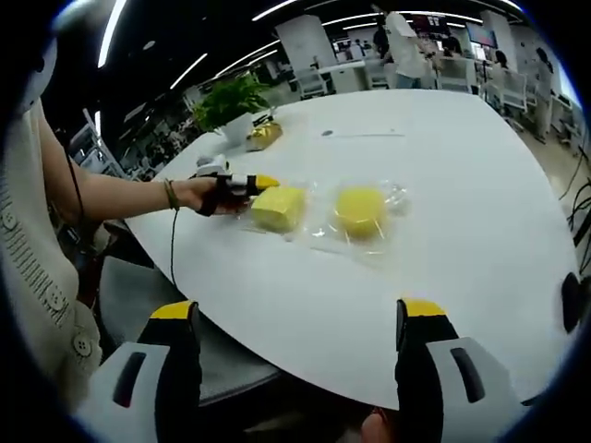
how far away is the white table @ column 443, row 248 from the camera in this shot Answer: approx. 8.7 inches
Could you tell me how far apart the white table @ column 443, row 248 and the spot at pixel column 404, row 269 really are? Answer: approx. 2.8 inches
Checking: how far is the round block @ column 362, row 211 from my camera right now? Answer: approx. 11.0 inches
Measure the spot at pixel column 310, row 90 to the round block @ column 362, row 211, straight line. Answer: approx. 137.1 inches
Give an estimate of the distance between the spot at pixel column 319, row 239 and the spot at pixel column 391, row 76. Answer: approx. 113.5 inches
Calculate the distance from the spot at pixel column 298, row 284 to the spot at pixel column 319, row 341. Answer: approx. 3.6 inches
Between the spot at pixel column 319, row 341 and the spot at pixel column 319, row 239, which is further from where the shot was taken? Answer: the spot at pixel column 319, row 239
